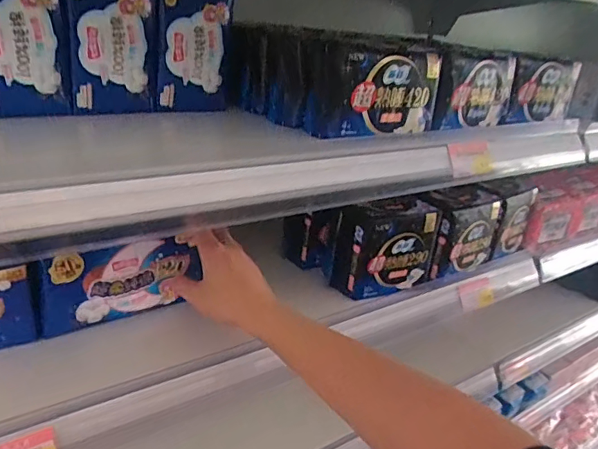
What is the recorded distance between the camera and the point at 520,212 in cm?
74.1

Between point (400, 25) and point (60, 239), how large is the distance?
690 mm

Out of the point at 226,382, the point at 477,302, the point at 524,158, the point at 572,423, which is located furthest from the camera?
the point at 572,423

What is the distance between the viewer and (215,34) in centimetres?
53.6

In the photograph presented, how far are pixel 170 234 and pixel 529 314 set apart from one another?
3.594 ft

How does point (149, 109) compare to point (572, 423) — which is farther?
point (572, 423)

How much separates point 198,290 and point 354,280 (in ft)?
0.678

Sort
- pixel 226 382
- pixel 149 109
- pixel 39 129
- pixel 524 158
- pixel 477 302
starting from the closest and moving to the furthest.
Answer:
pixel 39 129, pixel 149 109, pixel 226 382, pixel 477 302, pixel 524 158

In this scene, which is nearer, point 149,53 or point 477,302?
point 149,53

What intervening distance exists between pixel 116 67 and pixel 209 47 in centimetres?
10.2

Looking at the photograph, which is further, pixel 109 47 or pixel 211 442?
pixel 211 442

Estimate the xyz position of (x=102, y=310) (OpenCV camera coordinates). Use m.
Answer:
(-0.201, 0.088, 0.505)

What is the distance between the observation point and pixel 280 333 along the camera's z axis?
43.7cm

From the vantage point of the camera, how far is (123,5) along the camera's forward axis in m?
0.476

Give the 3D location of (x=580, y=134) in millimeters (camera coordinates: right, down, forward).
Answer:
(403, -129, 709)

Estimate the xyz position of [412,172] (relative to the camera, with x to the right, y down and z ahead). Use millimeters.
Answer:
(130, -59, 564)

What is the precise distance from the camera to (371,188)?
60.4 centimetres

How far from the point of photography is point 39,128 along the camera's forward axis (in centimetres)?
48.3

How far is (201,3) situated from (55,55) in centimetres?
15.5

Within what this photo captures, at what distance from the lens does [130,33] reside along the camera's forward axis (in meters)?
0.490

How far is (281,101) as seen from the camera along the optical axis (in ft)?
1.820

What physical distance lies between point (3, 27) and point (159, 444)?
49.1 cm

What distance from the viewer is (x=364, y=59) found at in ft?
1.579
